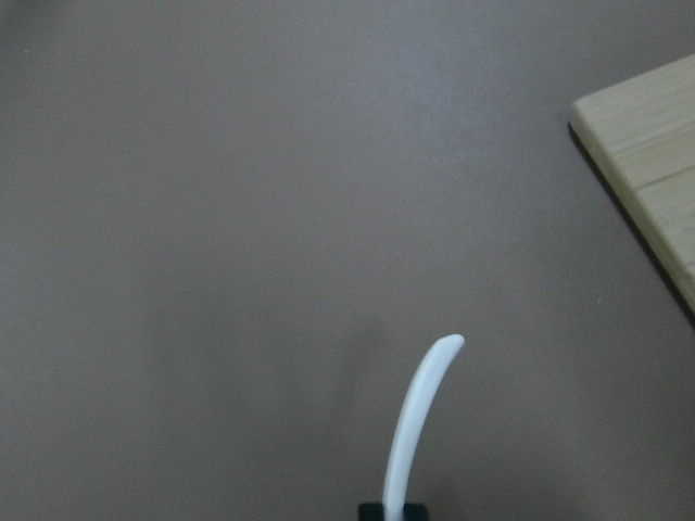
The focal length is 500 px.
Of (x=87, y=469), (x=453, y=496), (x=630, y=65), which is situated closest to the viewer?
(x=453, y=496)

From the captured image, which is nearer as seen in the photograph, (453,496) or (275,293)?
(453,496)

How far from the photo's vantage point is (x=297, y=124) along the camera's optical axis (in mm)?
337

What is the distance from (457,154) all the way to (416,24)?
11.2cm

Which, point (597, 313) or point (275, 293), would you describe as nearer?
point (597, 313)

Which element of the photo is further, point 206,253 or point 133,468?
point 206,253

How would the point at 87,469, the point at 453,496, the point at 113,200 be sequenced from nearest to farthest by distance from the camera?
the point at 453,496, the point at 87,469, the point at 113,200

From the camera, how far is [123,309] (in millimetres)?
310

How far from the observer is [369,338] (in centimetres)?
26.9

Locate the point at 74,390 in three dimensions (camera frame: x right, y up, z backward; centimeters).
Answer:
(-16.2, -7.8, -29.6)

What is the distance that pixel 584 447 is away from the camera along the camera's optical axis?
22.7cm

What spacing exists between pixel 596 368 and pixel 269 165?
0.223 meters

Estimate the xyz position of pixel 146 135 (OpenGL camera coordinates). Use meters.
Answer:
(-0.147, 0.090, -0.363)

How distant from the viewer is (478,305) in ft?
0.862

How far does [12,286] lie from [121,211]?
0.289 ft

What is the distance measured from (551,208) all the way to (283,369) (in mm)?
170

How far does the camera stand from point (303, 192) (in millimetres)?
315

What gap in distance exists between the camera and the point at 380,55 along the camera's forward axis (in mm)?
343

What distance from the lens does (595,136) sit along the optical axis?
26.7 centimetres

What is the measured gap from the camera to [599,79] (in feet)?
0.978

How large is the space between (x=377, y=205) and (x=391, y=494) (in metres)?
0.174

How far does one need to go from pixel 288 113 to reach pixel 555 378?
0.765 feet

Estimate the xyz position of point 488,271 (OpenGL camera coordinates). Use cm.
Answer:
(7.4, -0.7, -26.9)
